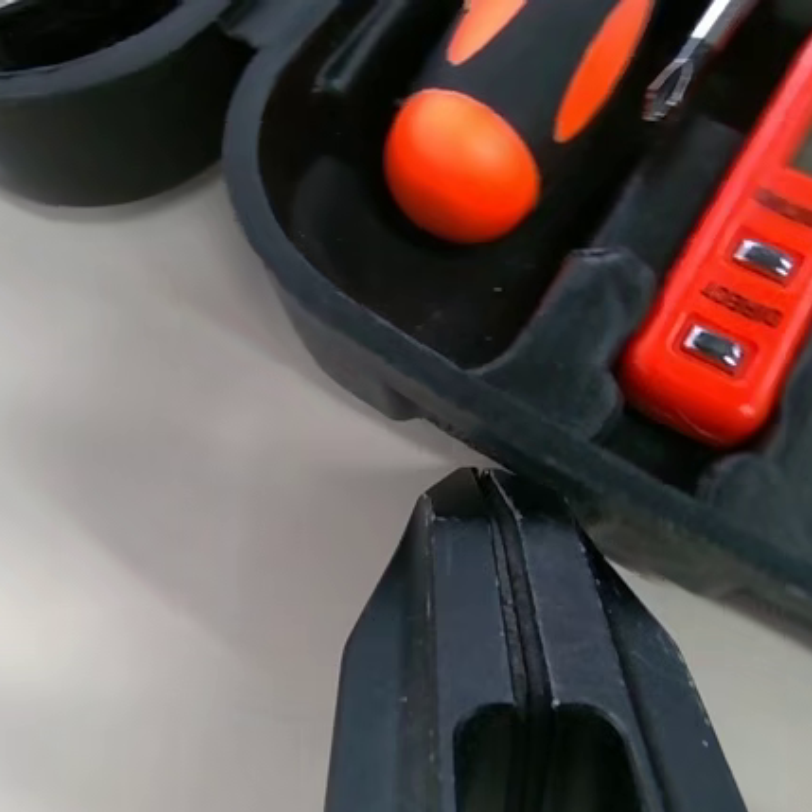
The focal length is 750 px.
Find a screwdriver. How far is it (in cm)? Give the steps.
Position in the image: (525, 74)
Opposite edges: (437, 51), (578, 139)
Apparent span = √((578 - 437)² + (139 - 51)²) = 166 px
Actual span ≈ 2.2 cm
Distance from the camera = focal length · actual span / apparent span = 750 · 2.2 / 166 = 9.9 cm
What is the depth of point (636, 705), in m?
0.06
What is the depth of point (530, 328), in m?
0.09
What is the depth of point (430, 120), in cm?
9.3
